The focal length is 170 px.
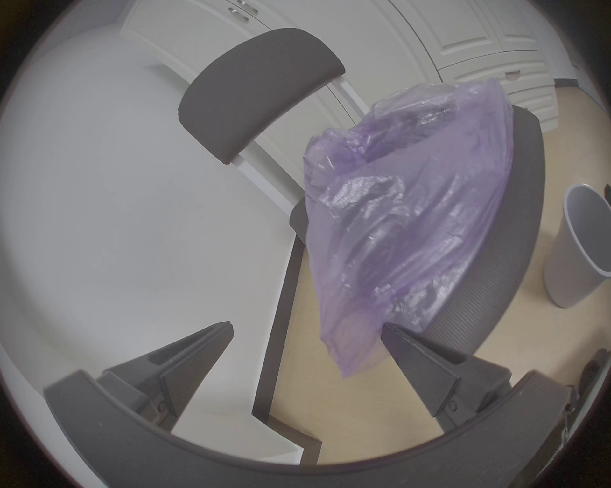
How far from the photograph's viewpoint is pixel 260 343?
62.3 cm

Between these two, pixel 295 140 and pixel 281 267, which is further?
pixel 281 267

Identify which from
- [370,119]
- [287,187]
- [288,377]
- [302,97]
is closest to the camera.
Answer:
[370,119]

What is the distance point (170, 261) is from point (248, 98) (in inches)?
21.47

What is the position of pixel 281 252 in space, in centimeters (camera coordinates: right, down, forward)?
(-13.3, 4.4, 89.4)

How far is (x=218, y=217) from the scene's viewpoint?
2.206 feet

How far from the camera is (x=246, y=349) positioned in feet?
1.867

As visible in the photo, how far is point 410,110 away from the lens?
190mm

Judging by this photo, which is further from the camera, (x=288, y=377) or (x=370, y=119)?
(x=288, y=377)

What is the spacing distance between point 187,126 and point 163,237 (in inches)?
16.21

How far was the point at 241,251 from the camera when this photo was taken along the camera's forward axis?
0.710 m

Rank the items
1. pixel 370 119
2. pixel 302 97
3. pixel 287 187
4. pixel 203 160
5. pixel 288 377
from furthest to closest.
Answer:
1. pixel 287 187
2. pixel 203 160
3. pixel 288 377
4. pixel 302 97
5. pixel 370 119

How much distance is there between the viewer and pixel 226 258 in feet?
2.129

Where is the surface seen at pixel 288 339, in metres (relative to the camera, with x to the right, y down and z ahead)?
(-0.083, 0.446, 0.710)

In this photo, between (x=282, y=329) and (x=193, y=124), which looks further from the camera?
(x=282, y=329)

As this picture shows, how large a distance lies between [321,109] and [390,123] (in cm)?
46.3

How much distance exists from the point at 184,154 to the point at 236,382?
1.006 meters

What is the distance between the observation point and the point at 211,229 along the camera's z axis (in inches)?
24.87

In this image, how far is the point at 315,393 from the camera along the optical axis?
46.9 centimetres

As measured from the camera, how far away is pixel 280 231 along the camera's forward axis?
93.9 cm

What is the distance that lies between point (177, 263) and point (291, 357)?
597 millimetres

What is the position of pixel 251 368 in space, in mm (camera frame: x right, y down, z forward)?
(-219, 501, 550)

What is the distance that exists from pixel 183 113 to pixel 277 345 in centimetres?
85.9
